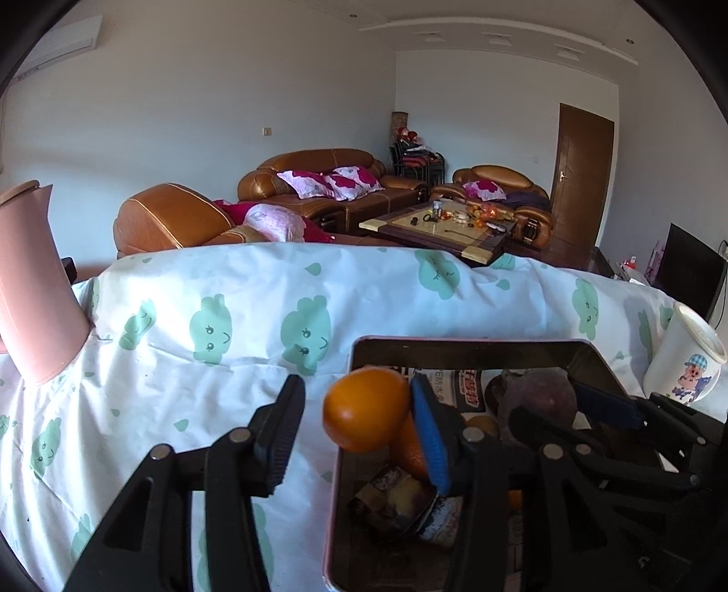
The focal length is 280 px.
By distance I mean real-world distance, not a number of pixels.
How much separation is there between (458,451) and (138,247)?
1.581 meters

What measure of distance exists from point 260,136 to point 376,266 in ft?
8.991

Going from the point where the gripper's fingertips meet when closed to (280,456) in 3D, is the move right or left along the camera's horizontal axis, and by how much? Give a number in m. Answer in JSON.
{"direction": "left", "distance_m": 0.022}

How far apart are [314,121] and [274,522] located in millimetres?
3419

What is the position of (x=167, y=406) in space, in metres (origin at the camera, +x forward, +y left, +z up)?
(0.173, 0.148, -0.074)

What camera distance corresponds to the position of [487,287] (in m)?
0.224

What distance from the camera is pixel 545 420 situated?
3.89 inches

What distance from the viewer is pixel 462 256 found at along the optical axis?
1.303 metres

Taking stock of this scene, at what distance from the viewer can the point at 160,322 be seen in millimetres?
232

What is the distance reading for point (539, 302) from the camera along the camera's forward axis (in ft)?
0.717

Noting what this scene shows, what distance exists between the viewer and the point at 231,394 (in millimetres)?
189

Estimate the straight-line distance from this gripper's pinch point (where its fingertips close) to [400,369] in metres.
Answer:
0.074

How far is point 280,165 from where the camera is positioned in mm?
2289

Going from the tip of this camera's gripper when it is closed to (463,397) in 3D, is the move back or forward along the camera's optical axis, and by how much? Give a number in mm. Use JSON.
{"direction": "forward", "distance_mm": 57}

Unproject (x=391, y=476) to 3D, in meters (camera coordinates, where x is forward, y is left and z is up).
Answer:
(0.114, -0.017, -0.077)

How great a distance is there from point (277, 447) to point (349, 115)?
3.912m

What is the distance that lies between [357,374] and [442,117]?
4.603 m

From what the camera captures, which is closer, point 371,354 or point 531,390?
point 531,390

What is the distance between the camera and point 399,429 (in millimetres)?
102

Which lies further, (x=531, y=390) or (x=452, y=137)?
(x=452, y=137)

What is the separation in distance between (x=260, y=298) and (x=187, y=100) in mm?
2470

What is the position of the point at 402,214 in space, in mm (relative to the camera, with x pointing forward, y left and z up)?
(1824, -321, 671)

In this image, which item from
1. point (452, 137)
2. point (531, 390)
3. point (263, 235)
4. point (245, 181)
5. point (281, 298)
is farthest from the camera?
point (452, 137)

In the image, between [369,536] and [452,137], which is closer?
[369,536]

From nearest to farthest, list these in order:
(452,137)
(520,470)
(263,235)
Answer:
(520,470) → (263,235) → (452,137)

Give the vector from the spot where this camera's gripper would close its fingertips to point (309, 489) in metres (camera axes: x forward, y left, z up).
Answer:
(0.003, 0.026, -0.066)

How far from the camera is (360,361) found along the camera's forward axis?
0.609 ft
